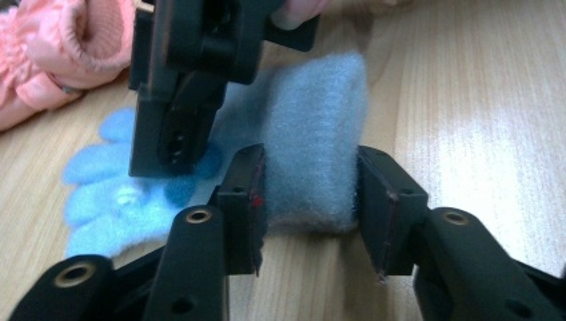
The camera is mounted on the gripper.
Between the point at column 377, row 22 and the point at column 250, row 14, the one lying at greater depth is the point at column 377, row 22.
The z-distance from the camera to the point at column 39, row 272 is 13 cm.
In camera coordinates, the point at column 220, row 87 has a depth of 9 cm.
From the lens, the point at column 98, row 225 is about 12 cm away.
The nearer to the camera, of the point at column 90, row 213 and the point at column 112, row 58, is the point at column 90, row 213.
